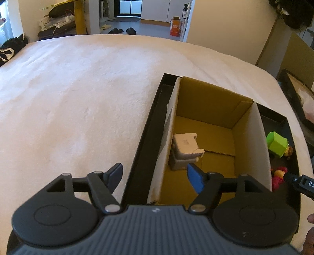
How far are the white bed at column 78, row 94 and the cardboard box at column 253, row 141 from each other? Round it. -> ~39 centimetres
What's the difference between how far the white bed at column 78, row 94 is and how far the black tray at column 147, row 137 is from the camera? Round it. -> ~6 centimetres
distance from the white adapter at column 186, row 150 to the black tray at column 147, row 137? Round it. -> ~9 centimetres
what's the real distance point column 62, row 66 to the green cube at column 276, row 144
Round it. -> ~68 centimetres
Does the cardboard box at column 253, row 141 lie farther from the camera than point column 80, row 150? -> no
